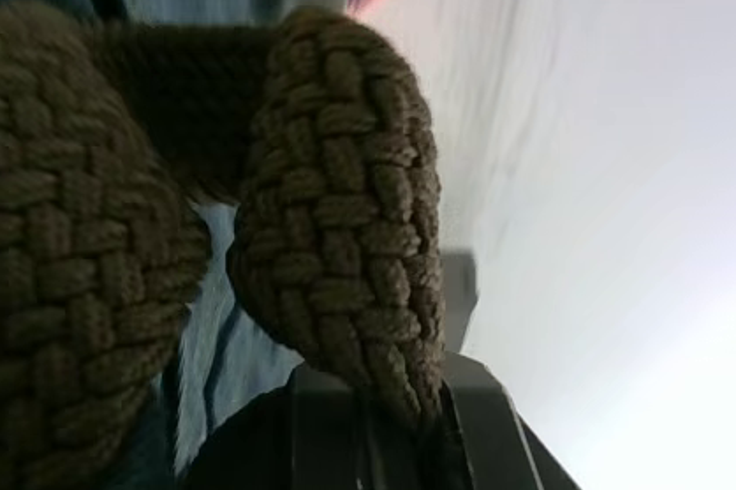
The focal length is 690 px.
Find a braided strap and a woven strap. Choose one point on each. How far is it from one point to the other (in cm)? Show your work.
Braided strap: pixel (333, 254), depth: about 7.0 cm
Woven strap: pixel (16, 256), depth: about 6.3 cm
Difference across the image: about 2.9 cm
Depth difference = 7.0 - 6.3 = 0.7 cm
Total distance = sqrt(difference across the image^2 + depth difference^2) = sqrt(2.9^2 + 0.7^2) = 3.0 cm
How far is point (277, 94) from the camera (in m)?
0.079
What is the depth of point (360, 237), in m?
0.071
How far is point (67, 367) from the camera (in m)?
0.063
